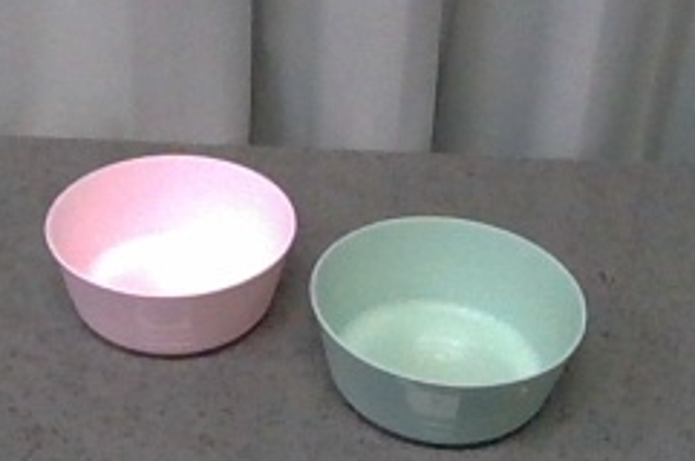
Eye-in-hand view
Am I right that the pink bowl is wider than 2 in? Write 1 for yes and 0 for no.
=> 1
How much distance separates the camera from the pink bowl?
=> 23.9 in from the camera.
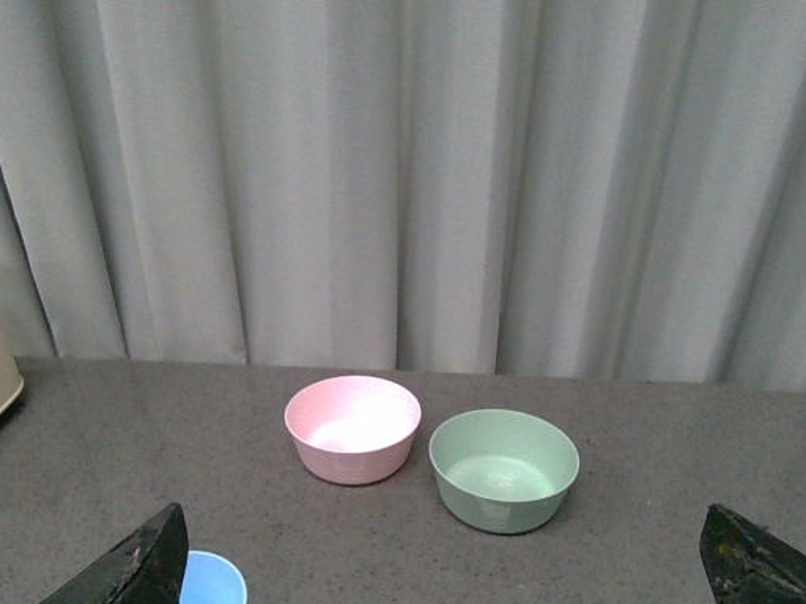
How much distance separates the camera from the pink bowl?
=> 23.9 in from the camera.
